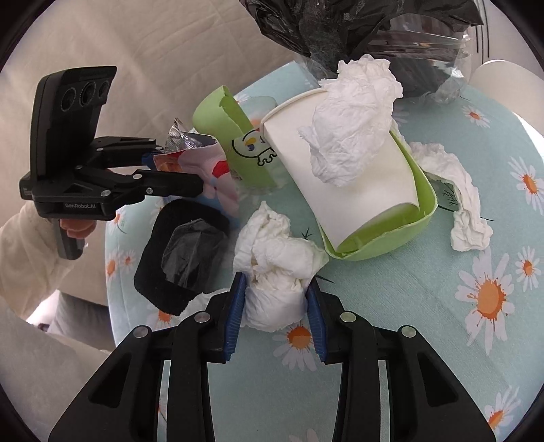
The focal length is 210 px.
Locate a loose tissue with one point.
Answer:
(469, 205)

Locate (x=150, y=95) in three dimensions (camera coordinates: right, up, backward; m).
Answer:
(-0.305, 0.329, -0.386)

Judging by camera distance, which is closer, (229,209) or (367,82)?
(367,82)

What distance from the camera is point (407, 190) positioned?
7.9 cm

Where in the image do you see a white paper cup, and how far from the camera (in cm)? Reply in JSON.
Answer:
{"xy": [362, 201], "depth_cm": 8.1}

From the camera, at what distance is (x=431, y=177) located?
10.5 centimetres

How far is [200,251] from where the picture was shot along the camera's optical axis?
135 millimetres

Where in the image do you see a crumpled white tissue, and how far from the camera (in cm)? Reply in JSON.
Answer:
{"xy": [275, 268], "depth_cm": 11.0}

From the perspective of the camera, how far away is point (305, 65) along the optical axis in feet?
0.570

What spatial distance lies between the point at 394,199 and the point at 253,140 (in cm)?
10.2

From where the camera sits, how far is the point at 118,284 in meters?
0.219

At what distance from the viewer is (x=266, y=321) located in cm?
9.7

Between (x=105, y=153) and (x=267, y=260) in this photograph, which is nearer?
(x=267, y=260)

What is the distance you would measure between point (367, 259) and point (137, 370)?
0.132 m

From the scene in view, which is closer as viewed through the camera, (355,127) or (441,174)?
(355,127)

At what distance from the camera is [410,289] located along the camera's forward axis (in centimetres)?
10.2

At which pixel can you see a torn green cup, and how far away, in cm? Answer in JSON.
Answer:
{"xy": [401, 234], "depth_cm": 9.1}

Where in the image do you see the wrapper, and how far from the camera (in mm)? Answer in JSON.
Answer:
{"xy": [203, 159], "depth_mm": 122}

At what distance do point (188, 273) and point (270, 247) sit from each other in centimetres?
5.9

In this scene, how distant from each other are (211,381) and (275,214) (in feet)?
0.433

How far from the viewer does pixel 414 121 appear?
0.155 meters

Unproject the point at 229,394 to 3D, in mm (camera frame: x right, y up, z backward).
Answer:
(-30, -120, -111)
